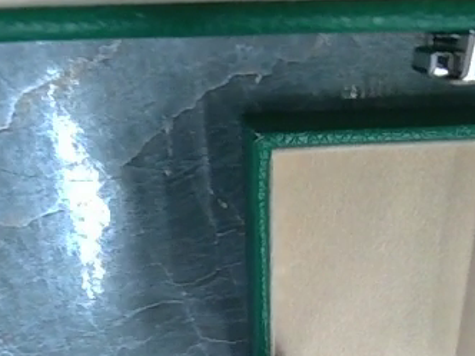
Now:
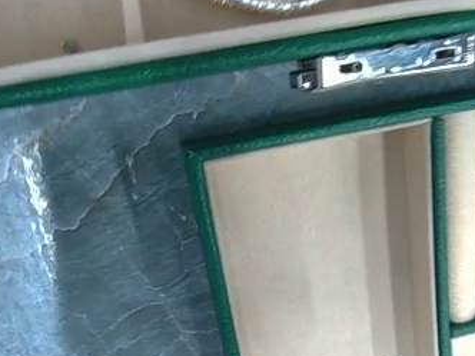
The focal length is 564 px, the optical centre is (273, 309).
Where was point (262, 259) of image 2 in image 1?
[313, 271]
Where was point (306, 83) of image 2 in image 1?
[442, 69]
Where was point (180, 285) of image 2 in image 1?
[207, 284]
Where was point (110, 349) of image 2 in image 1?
[113, 347]
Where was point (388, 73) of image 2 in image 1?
out of view
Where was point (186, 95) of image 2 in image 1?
[253, 51]
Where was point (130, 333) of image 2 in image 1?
[139, 334]
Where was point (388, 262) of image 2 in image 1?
[462, 295]
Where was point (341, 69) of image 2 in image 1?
out of view
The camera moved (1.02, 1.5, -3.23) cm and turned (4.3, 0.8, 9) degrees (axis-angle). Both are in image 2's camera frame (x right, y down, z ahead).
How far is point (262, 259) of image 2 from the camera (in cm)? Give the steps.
Match in image 1: (313, 271)
Lens distortion: small
Corrected for the turn = (313, 271) rotated by (-4.3, -0.8, -9) degrees = (302, 308)
Shift in y = 308 - 259 = 49 px
Pixels from centre = 308 - 309 = -1 px
Depth = (focal length * move down - pixels from centre * move ahead) / shift = (564 * 1.5 - (-1) * (-3.23)) / 49 = (846 - 3.23) / 49 = 842.77 / 49 = 17.2 cm
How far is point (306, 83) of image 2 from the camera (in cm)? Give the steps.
Match in image 1: (442, 69)
Lens distortion: small
Corrected for the turn = (442, 69) rotated by (-4.3, -0.8, -9) degrees = (394, 96)
Shift in x = 394 - 306 = 88 px
Pixels from centre = 394 - 273 = 121 px
Depth = (focal length * move right - pixels from centre * move ahead) / shift = (564 * 1.02 - 121 * (-3.23)) / 88 = (575.28 - (-390.83)) / 88 = 966.11 / 88 = 11.0 cm
